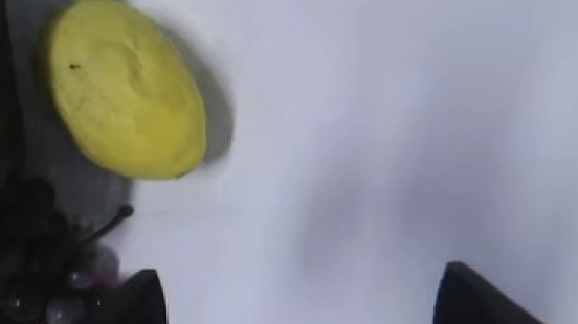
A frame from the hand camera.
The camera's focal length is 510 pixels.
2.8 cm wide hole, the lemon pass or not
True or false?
false
